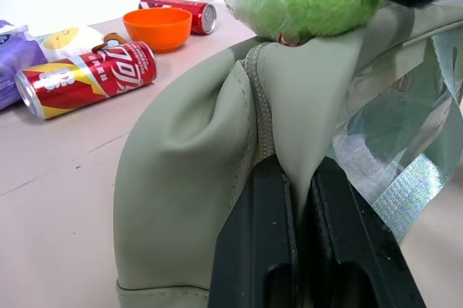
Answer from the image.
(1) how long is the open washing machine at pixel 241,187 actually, not in the image
[cm] A rough figure will do. Number only. It may not be in the frame, in which case answer "unknown".
Solution: unknown
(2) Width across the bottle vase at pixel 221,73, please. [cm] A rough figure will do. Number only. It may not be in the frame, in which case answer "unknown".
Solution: unknown
(3) Find a red can. Give the pixel, then the depth in cm. It may not be in the frame, in which case answer "unknown".
Solution: 83,80, 34 centimetres
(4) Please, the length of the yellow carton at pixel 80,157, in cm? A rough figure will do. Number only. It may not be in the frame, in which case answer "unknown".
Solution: unknown
